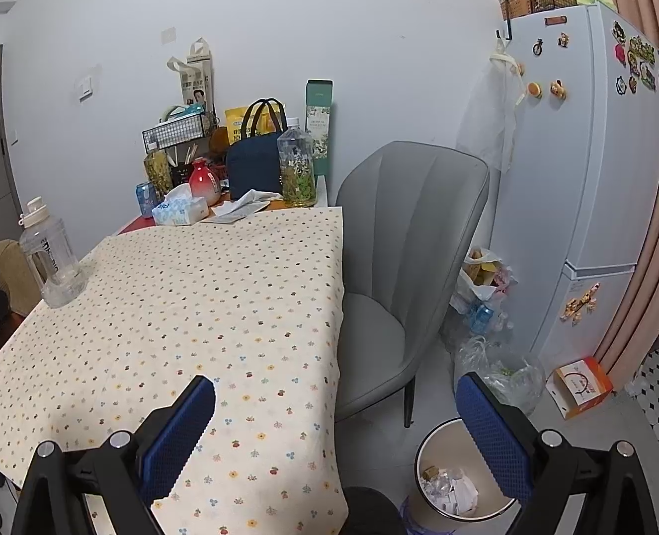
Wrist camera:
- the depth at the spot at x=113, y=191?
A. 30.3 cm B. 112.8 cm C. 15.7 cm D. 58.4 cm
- B
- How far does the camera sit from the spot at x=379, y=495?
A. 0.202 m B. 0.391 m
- B
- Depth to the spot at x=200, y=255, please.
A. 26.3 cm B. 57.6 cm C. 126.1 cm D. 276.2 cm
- B
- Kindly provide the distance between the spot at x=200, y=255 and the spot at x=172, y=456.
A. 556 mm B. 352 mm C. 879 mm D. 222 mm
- A
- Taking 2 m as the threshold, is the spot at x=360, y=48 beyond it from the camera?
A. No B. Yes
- A
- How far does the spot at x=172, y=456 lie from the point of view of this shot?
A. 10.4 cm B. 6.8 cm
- B
